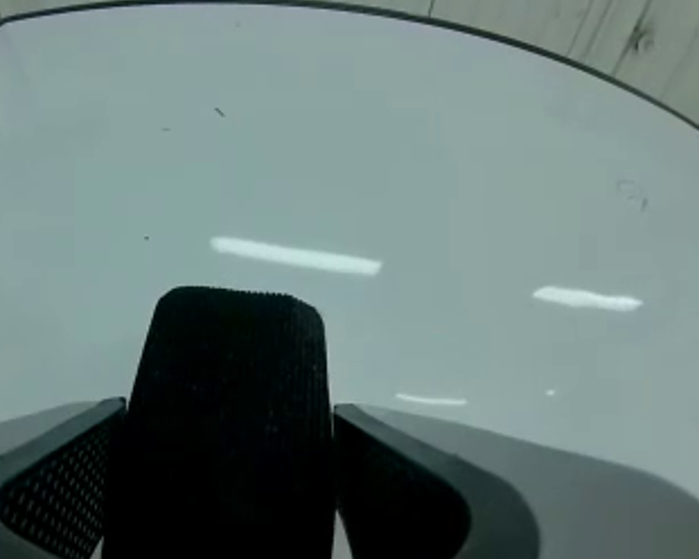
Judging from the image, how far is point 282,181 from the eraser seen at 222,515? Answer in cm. about 14.9 centimeters
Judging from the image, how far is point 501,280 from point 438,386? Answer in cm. about 6.7 centimeters
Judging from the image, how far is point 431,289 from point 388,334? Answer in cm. about 3.2 centimeters
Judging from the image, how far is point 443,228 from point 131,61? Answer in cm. about 27.9 centimeters
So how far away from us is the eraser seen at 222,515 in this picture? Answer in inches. about 3.1 inches
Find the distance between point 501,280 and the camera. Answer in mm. about 175 millimeters
